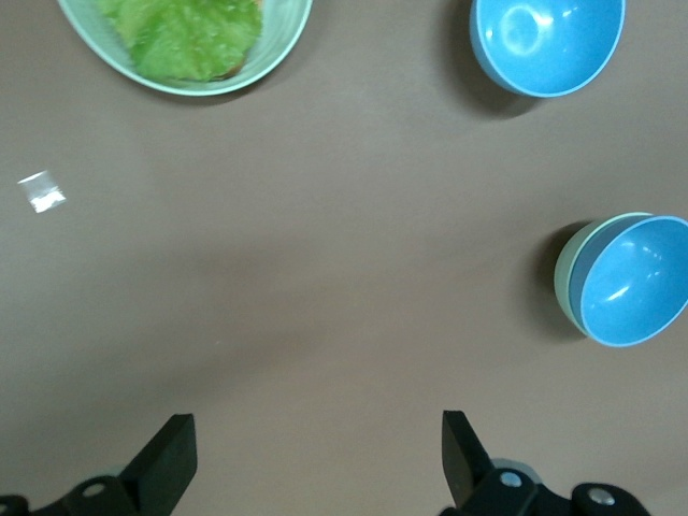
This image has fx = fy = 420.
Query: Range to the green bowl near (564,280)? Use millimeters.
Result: About 405 millimeters from the camera.
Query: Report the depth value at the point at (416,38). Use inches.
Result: 15.1 inches, roughly.
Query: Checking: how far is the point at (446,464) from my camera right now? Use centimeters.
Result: I'd estimate 14.3 centimeters.
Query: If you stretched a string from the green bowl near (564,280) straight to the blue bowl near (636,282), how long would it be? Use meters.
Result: 0.099 meters
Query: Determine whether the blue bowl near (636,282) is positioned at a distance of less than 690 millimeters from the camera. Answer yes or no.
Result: yes
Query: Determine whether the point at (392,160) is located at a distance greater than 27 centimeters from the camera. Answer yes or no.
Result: yes
